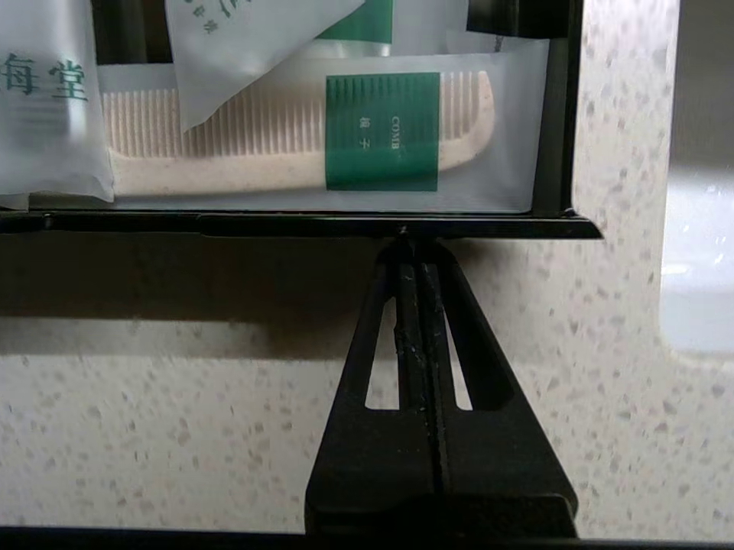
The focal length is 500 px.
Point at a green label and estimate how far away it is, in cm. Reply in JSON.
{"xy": [384, 105], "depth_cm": 11.8}
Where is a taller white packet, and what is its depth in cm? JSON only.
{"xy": [235, 35], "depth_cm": 11.1}
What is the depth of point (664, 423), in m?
0.16
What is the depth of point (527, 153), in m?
0.12
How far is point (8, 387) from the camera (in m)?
0.17
